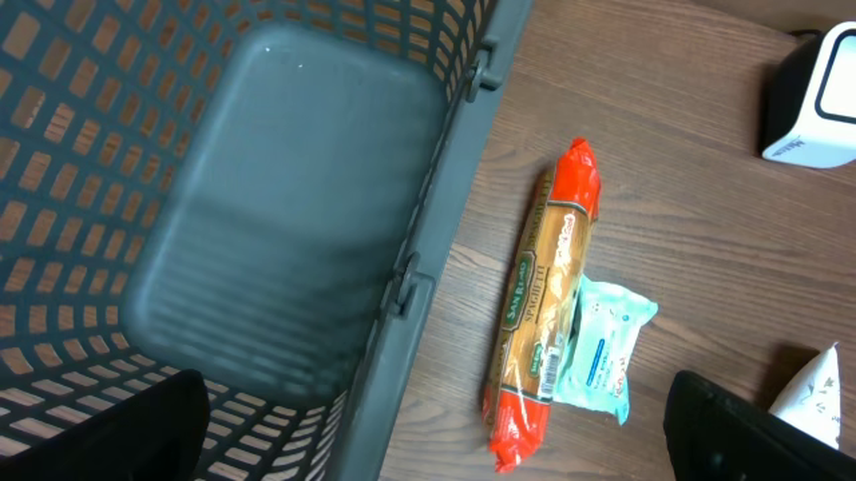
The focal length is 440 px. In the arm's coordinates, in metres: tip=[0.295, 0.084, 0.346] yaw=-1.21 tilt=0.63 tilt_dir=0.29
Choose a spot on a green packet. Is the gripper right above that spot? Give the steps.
Green packet: at (613, 311)
Where the gripper would land: (410, 335)
Error right in the picture ≈ 0.197 m
Error up in the picture ≈ 0.024 m
Picture right, in the arm's axes = (cos(yaw), sin(yaw)) = (cos(-1.21), sin(-1.21)) = (0.353, -0.936)
Picture up, in the arm's axes = (-sin(yaw), cos(yaw)) = (0.936, 0.353)
Move = error right × picture right + error up × picture up = 0.197 × (0.353, -0.936) + 0.024 × (0.936, 0.353) = (0.092, -0.176) m
Target = tip + move = (0.295, 0.084) + (0.092, -0.176) = (0.387, -0.092) m
Length of the move = √(0.092² + (-0.176)²) = 0.199 m
Lined up (within 0.02 m)? 0.199 ≥ 0.02, so no
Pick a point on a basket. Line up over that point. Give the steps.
Basket: at (245, 138)
Where the gripper would land: (410, 335)
Error right in the picture ≈ -0.172 m
Error up in the picture ≈ 0.195 m
Picture right, in the arm's axes = (cos(yaw), sin(yaw)) = (cos(-1.21), sin(-1.21)) = (0.353, -0.936)
Picture up, in the arm's axes = (-sin(yaw), cos(yaw)) = (0.936, 0.353)
Move = error right × picture right + error up × picture up = -0.172 × (0.353, -0.936) + 0.195 × (0.936, 0.353) = (0.122, 0.230) m
Target = tip + move = (0.295, 0.084) + (0.122, 0.230) = (0.417, 0.314) m
Length of the move = √(0.122² + 0.230²) = 0.260 m
Lined up before the move (within 0.02 m)? 0.260 ≥ 0.02, so no
